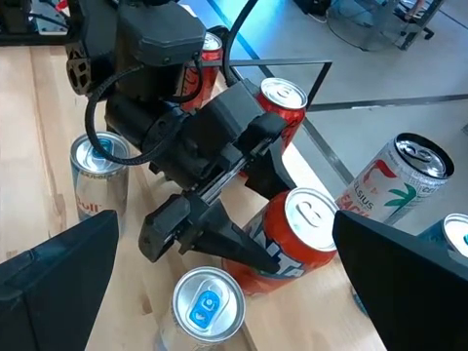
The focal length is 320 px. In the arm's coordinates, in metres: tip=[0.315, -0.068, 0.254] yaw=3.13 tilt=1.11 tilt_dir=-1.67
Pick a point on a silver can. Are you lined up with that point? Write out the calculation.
Silver can: pixel (208, 304)
Where the gripper would land, going straight down: (182, 337)
Error right in the image ~ 0.016 m
Error up in the image ~ 0.021 m
Image right, in the arm's axes = (cos(yaw), sin(yaw)) = (cos(3.13), sin(3.13)) = (-1.000, 0.012)
Image up, in the arm's axes = (-sin(yaw), cos(yaw)) = (-0.012, -1.000)
Move = error right * image right + error up * image up = 0.016 * (-1.000, 0.012) + 0.021 * (-0.012, -1.000) = (-0.016, -0.021) m
Goal = tip + move = (0.315, -0.068) + (-0.016, -0.021) = (0.299, -0.089) m
Distance to move = sqrt((-0.016)**2 + (-0.021)**2) = 0.026 m
Lined up (within 0.02 m)? 0.026 >= 0.02, so no
